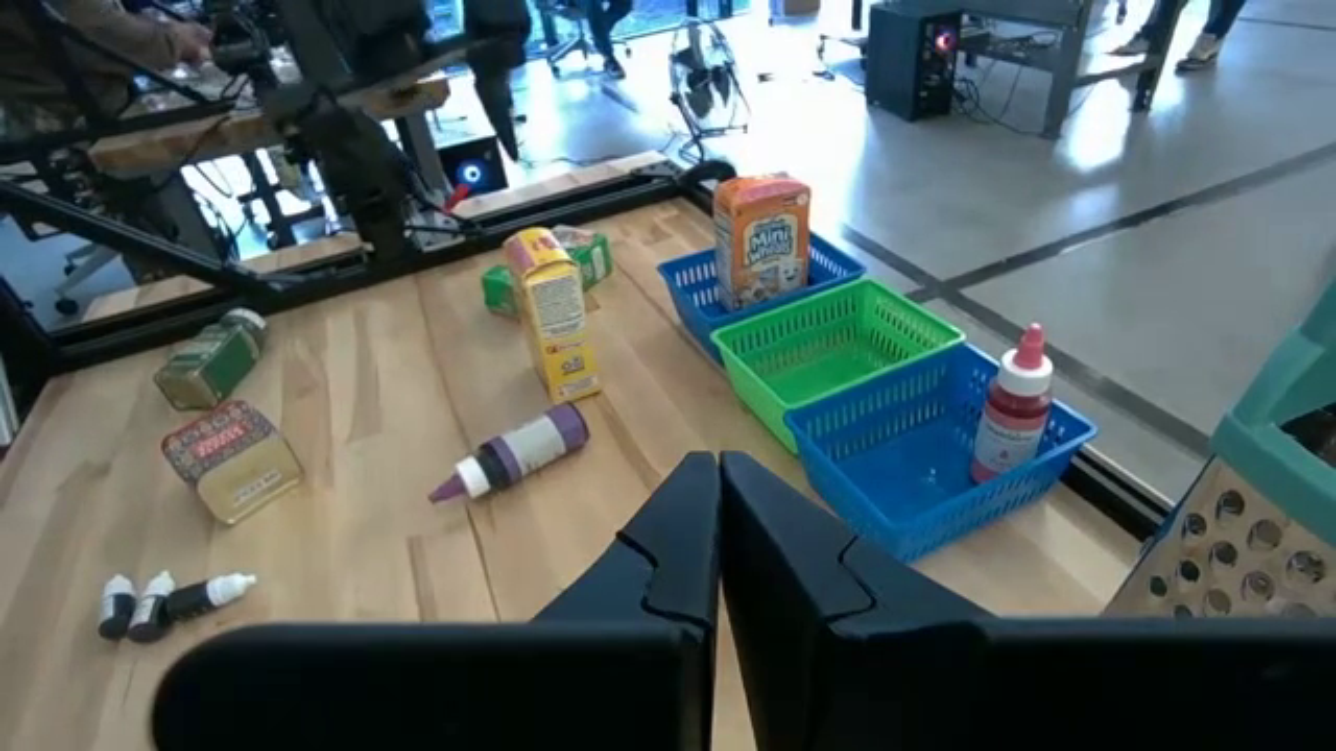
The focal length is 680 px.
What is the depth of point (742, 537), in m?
0.084
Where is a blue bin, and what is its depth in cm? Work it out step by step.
Pixel: (884, 437)
Edge pixels: (910, 366), (985, 525)
Span in pixels = sqrt((985 - 910)^2 + (525 - 366)^2) = 176 px
Real span: about 11.6 cm
Distance from the camera = focal length * real span / span in pixels = 680 * 11.6 / 176 = 44.8 cm
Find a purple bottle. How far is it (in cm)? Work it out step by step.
Pixel: (545, 439)
Edge pixels: (430, 497), (583, 421)
Span in pixels = sqrt((583 - 430)^2 + (497 - 421)^2) = 171 px
Real span: about 11.8 cm
Distance from the camera = focal length * real span / span in pixels = 680 * 11.8 / 171 = 46.9 cm
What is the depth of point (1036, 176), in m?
2.747
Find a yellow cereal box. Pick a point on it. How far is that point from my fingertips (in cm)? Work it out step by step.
Where the fingertips would meet: pixel (731, 490), depth: about 10.9 cm
Yellow cereal box: pixel (545, 272), depth: about 49.4 cm
Ahead = object depth - fingertip depth = 49.4 - 10.9 = 38.5 cm
Right of the fingertips: about -9.7 cm
Down from the fingertips: about -9.3 cm
Straight-line distance = sqrt(ahead^2 + right^2 + down^2) = sqrt(38.5^2 + (-9.7)^2 + (-9.3)^2) = 40.8 cm
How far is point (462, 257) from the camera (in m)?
0.802
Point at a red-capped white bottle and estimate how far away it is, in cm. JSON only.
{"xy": [1009, 437], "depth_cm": 40.2}
